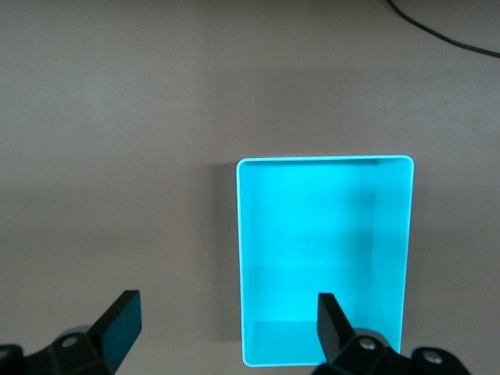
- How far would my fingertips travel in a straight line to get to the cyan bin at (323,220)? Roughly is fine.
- 38 centimetres.
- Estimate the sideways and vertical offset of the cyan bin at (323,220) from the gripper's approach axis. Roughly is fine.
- Right by 14 centimetres; down by 4 centimetres.
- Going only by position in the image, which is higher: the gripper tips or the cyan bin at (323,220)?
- The cyan bin at (323,220).
